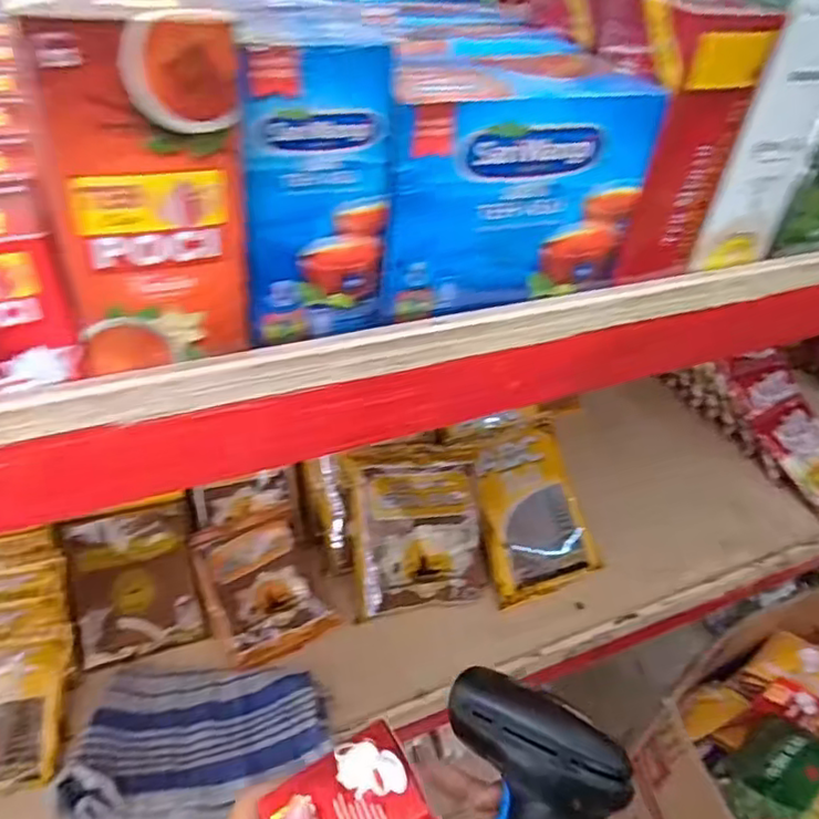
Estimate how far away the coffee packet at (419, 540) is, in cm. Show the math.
Endpoints: (405, 464), (405, 610)
Physical span ≈ 14.3 cm
Span in the image = 610 - 464 = 146 px
Focal length ≈ 680 px
Distance = focal length × physical span / span in the image = 680 × 14.3 / 146 = 66.6 cm
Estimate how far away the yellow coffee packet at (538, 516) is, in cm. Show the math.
Endpoints: (498, 440), (552, 591)
Physical span ≈ 16.9 cm
Span in the image = √((552 - 498)² + (591 - 440)²) = 160 px
Distance = focal length × physical span / span in the image = 680 × 16.9 / 160 = 71.8 cm
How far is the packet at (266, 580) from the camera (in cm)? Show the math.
Endpoints: (218, 531), (280, 657)
Physical span ≈ 13.5 cm
Span in the image = √((280 - 218)² + (657 - 531)²) = 140 px
Distance = focal length × physical span / span in the image = 680 × 13.5 / 140 = 65.6 cm
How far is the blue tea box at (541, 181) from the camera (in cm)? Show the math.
Endpoints: (394, 113), (664, 113)
Physical span ≈ 13.4 cm
Span in the image = 664 - 394 = 270 px
Distance = focal length × physical span / span in the image = 680 × 13.4 / 270 = 33.7 cm
